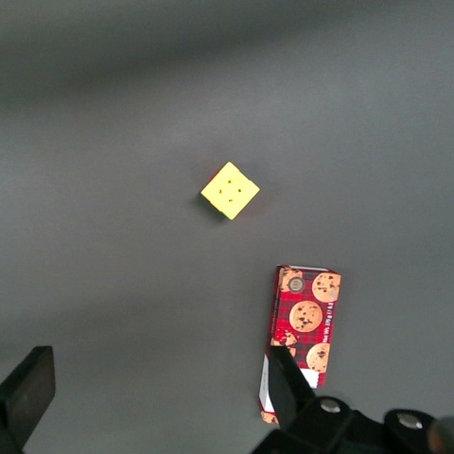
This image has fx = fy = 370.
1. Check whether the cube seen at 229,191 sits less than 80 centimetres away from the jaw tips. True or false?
True
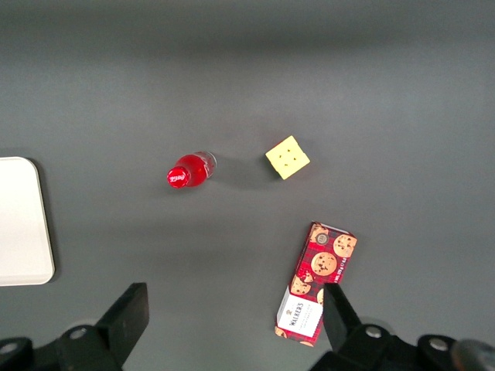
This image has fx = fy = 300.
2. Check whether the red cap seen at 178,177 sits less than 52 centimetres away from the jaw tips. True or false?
True
